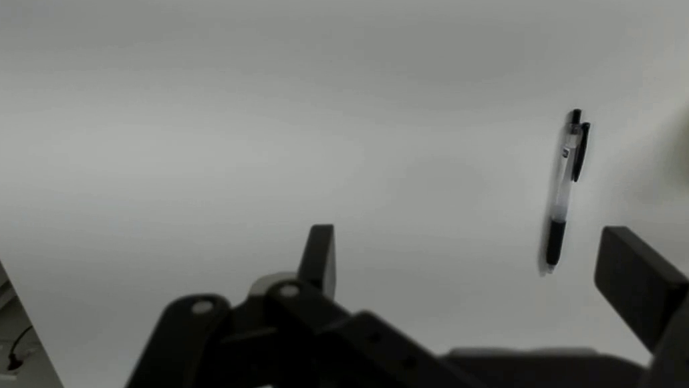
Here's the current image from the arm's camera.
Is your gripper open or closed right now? My gripper is open, with its fingers spread wide apart.
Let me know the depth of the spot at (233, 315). Roughly 4.5 in from the viewpoint.
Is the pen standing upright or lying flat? Lying flat
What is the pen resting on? The pen is on a plain white or light grey surface.
